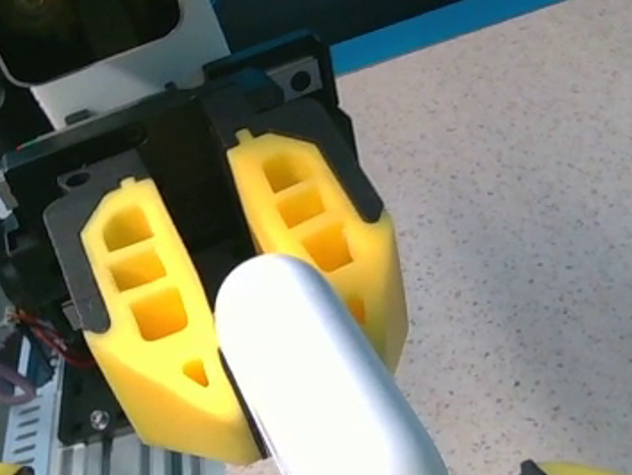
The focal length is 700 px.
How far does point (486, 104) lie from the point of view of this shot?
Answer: The z-distance from the camera to point (486, 104) is 626 millimetres.
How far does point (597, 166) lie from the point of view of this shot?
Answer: The z-distance from the camera to point (597, 166) is 544 millimetres.
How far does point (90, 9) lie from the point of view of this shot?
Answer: The z-distance from the camera to point (90, 9) is 143 millimetres.
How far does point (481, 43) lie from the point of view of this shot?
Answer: The z-distance from the camera to point (481, 43) is 689 millimetres.
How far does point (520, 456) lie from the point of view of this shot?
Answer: The z-distance from the camera to point (520, 456) is 409 millimetres.
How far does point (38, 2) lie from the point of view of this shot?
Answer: The z-distance from the camera to point (38, 2) is 136 millimetres.
